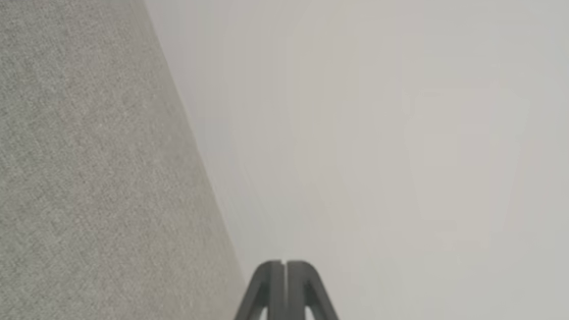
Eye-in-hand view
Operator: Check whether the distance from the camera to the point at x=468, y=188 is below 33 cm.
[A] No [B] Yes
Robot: A
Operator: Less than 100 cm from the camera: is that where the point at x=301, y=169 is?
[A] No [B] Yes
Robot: B
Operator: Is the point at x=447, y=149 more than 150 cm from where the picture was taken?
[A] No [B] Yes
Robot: A
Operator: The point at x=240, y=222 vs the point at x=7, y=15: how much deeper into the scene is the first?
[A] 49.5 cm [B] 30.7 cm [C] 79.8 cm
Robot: A
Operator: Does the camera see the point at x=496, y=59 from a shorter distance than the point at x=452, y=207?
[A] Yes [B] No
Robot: A
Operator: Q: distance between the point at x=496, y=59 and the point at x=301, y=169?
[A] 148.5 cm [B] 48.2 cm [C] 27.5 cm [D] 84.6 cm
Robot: C
